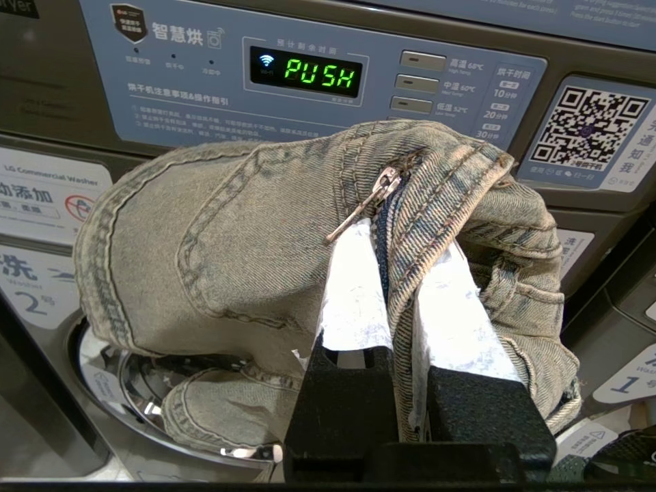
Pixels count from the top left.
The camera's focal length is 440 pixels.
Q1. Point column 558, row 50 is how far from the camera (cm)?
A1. 25.6 centimetres

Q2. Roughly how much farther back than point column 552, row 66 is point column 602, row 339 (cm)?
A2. 22.7 centimetres

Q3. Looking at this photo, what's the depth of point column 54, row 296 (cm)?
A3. 49.5 centimetres

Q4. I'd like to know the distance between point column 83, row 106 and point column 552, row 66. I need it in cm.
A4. 31.0 centimetres

